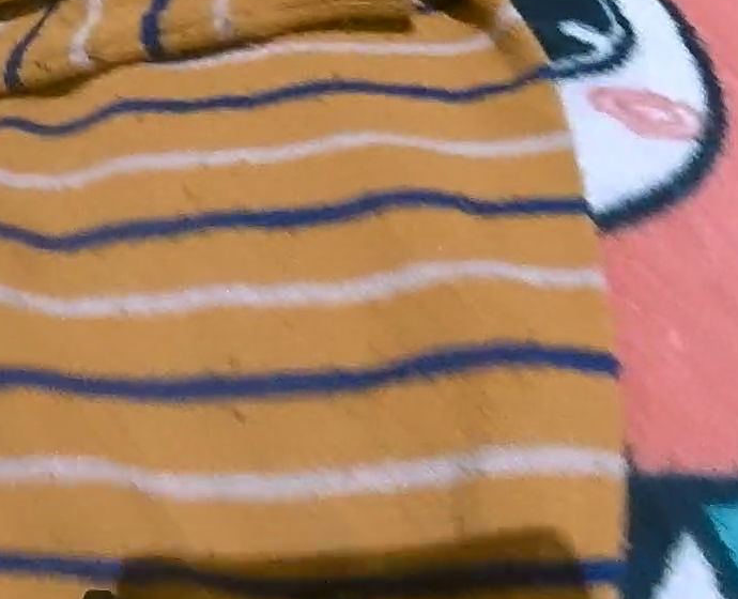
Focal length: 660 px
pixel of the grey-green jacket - not in view
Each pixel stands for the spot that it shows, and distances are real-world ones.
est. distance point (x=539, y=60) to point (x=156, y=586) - 16.4 cm
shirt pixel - (x=72, y=344)
